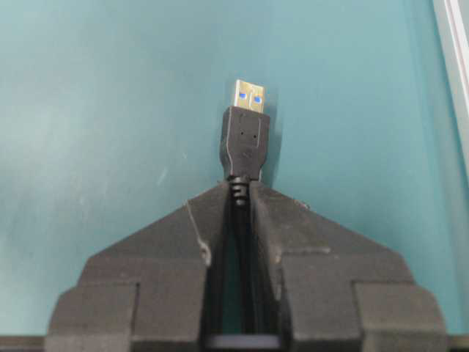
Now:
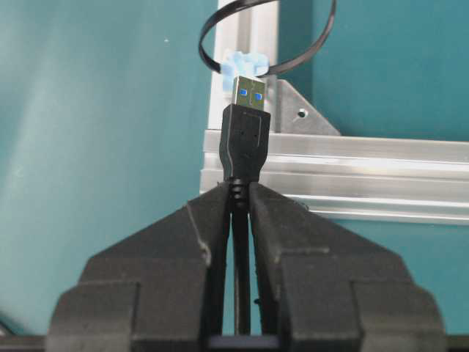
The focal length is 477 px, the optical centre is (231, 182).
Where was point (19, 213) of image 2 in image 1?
out of view
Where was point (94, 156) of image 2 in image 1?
out of view
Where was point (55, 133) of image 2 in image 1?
out of view
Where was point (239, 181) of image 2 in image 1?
moved
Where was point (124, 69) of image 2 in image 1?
out of view
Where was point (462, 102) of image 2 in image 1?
out of view
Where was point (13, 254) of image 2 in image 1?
out of view
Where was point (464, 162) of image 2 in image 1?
out of view
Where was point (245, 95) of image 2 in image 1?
moved
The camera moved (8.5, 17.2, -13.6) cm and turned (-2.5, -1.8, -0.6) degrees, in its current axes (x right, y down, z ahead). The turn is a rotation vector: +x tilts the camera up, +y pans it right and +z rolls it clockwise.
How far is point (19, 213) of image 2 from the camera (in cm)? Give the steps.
Same point in image 1: out of view, so can't triangulate
Estimated depth ≈ 22.3 cm
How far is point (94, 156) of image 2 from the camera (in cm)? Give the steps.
Same point in image 1: out of view, so can't triangulate
Estimated depth ≈ 23.3 cm
